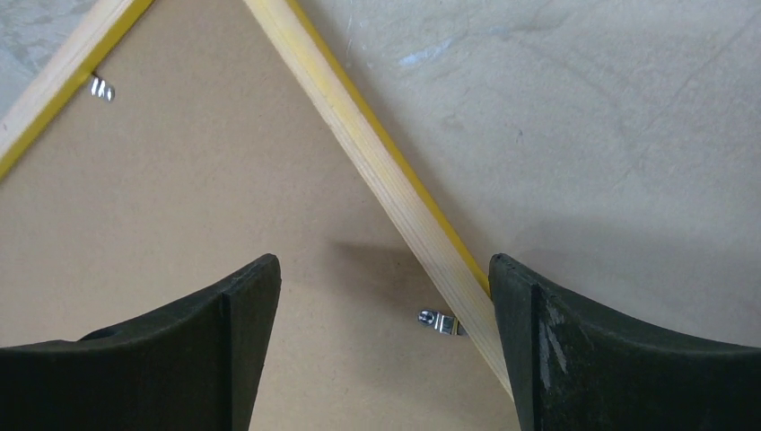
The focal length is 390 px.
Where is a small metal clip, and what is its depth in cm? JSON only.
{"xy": [432, 318], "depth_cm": 16.8}
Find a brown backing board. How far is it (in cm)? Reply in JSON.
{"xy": [178, 180], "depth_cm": 20.0}
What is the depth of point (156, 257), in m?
0.205
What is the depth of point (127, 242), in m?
0.206
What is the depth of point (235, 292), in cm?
10.5
